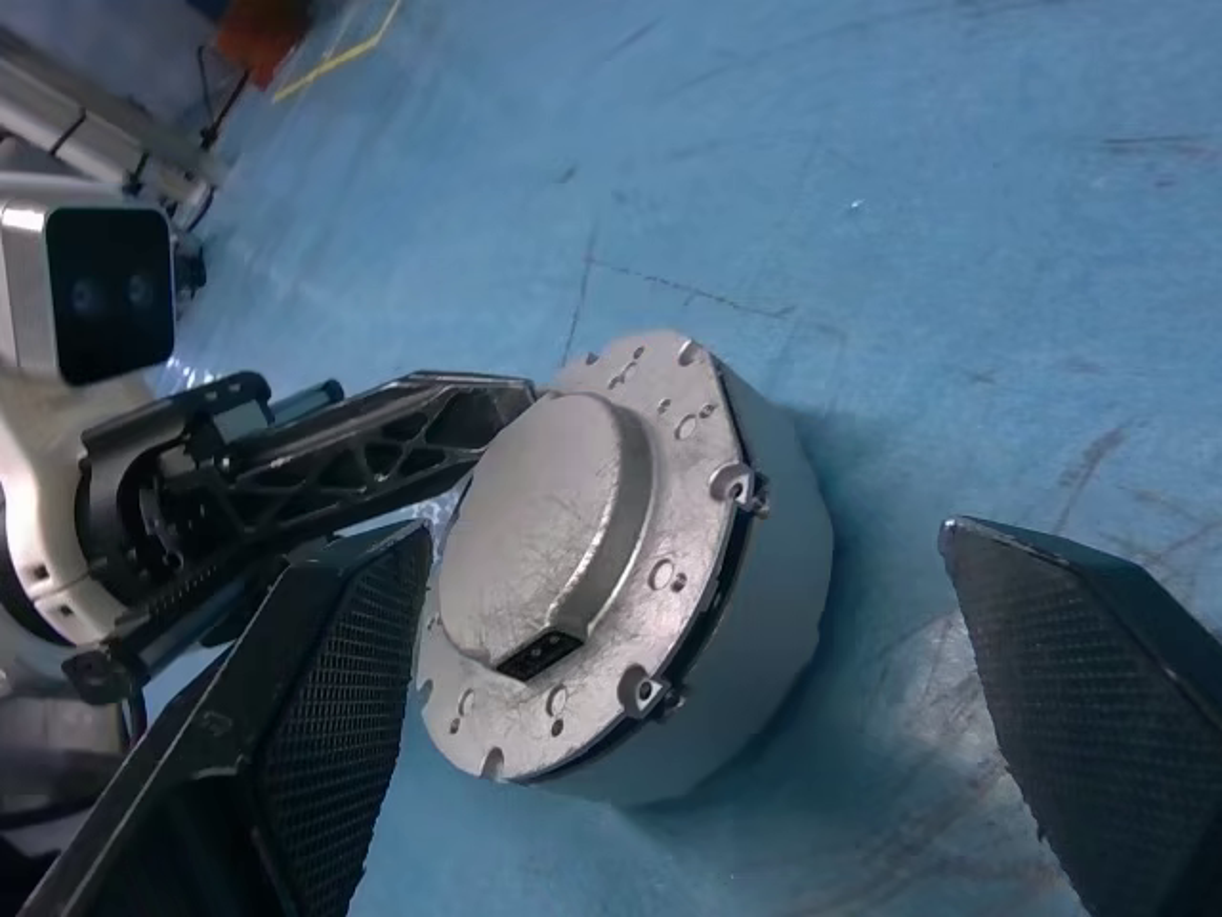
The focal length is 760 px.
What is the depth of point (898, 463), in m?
0.159
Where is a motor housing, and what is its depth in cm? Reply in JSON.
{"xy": [774, 575], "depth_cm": 13.1}
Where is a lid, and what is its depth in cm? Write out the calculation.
Location: (556, 526)
Edges: (580, 794), (686, 336)
Apparent span = sqrt((686 - 580)**2 + (794 - 336)**2) = 470 px
Real span ~ 9.0 cm
Distance = focal length * real span / apparent span = 760 * 9.0 / 470 = 14.6 cm
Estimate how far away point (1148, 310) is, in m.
0.138
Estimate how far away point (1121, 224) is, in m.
0.147
